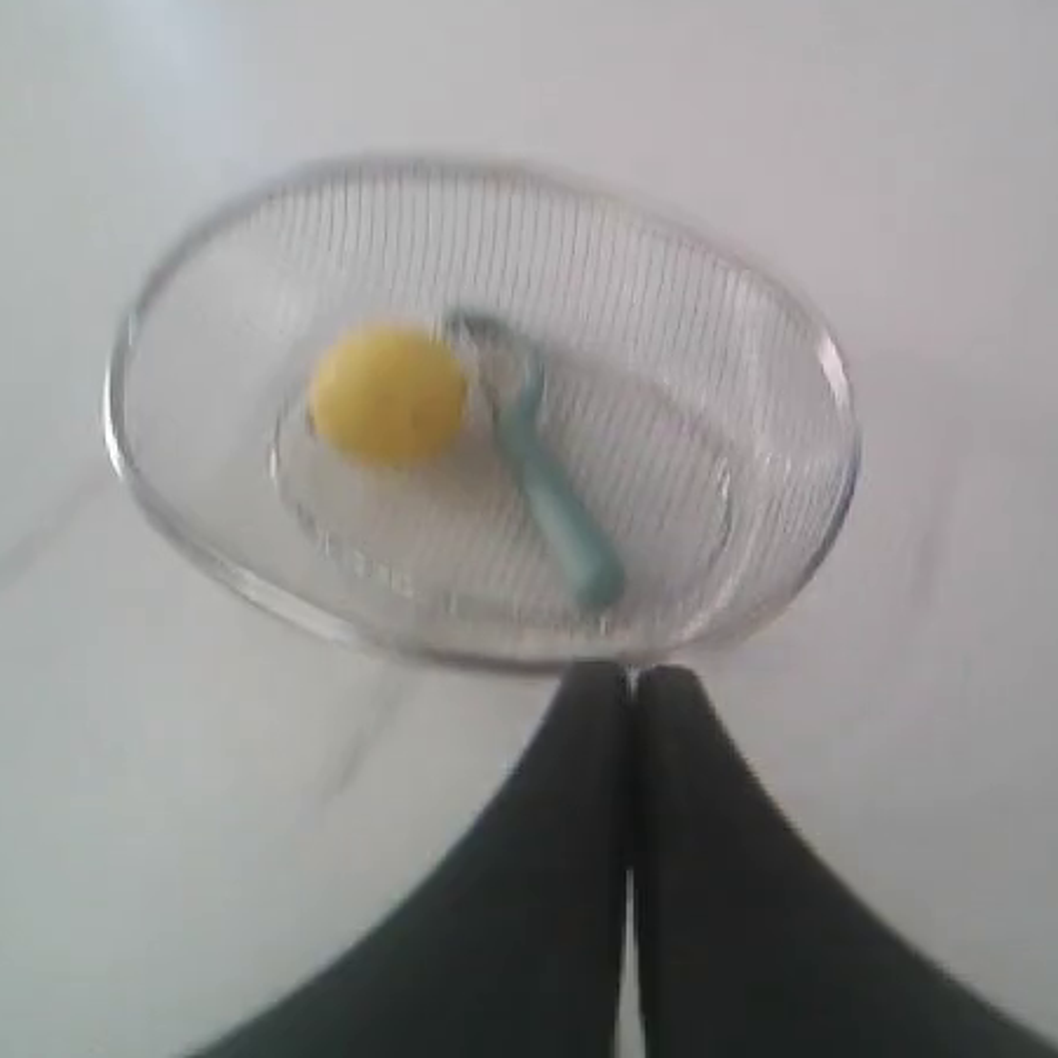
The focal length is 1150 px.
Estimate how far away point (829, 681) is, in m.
0.470
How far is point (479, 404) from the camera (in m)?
0.543
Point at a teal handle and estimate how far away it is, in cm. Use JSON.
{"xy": [578, 543], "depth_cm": 48.2}
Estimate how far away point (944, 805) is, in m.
0.442
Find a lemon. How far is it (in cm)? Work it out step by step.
Position in the image: (390, 383)
Endpoints: (308, 396), (465, 396)
Span in the image = 465 - 308 = 157 px
Real span ~ 6.5 cm
Distance from the camera = focal length * real span / span in the image = 1150 * 6.5 / 157 = 47.6 cm
